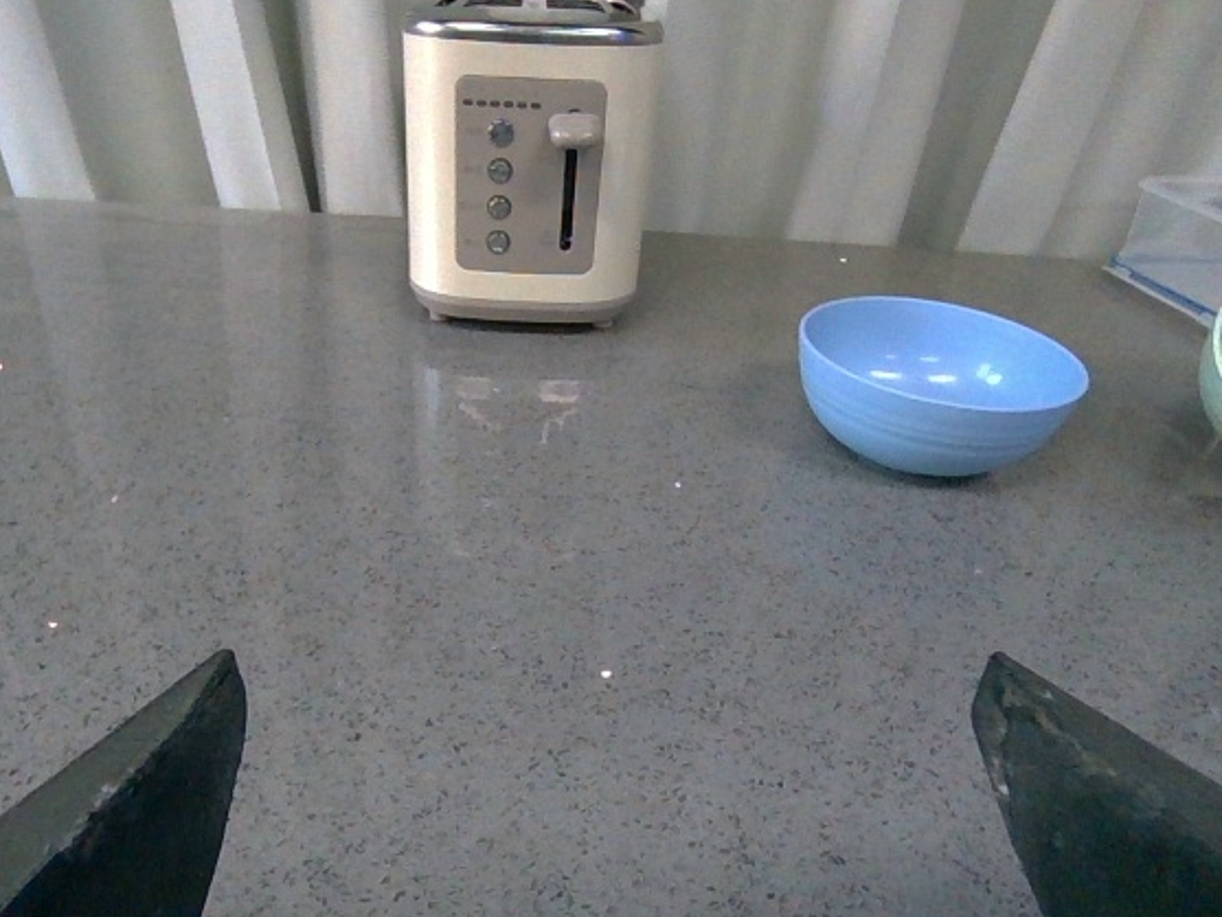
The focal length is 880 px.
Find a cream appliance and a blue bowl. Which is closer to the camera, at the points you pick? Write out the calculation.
Cream appliance: at (532, 86), depth ≈ 48.1 cm
Blue bowl: at (898, 409), depth ≈ 38.6 cm
Depths: 38.6 < 48.1
Answer: blue bowl
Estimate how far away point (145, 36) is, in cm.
75.4
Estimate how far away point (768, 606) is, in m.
0.345
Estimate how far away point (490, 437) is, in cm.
45.2
